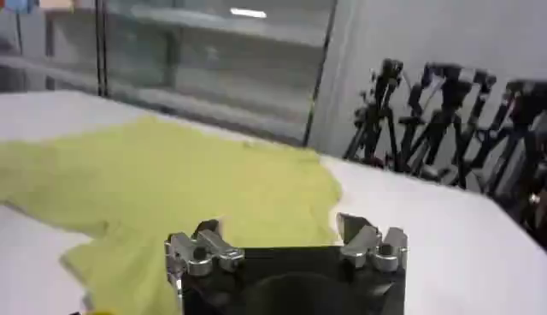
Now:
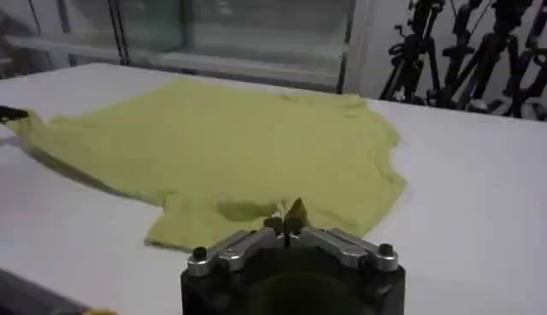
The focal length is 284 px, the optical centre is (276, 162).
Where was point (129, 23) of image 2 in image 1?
[113, 57]
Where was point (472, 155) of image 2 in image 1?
[404, 217]
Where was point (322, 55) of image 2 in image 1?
[295, 109]
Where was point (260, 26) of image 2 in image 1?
[240, 76]
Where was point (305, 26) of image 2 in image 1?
[281, 81]
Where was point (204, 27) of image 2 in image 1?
[187, 70]
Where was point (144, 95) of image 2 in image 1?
[111, 128]
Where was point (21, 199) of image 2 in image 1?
out of view
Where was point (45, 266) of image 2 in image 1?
out of view
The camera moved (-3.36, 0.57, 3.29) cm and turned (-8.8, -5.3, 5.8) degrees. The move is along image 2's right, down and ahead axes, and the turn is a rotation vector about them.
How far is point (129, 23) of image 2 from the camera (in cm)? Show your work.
Match in image 1: (113, 57)
Lens distortion: small
Without the rotation = (113, 57) rotated by (8.8, 5.3, -5.8) degrees = (125, 28)
Disparity in y = 28 − 23 = 5 px, too small to triangulate
Depth ≈ 120.8 cm
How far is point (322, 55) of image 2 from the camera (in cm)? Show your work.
Match in image 1: (295, 109)
Lens distortion: small
Without the rotation = (295, 109) rotated by (8.8, 5.3, -5.8) degrees = (315, 58)
Disparity in x = 315 − 322 = -7 px, too small to triangulate
Depth ≈ 139.4 cm
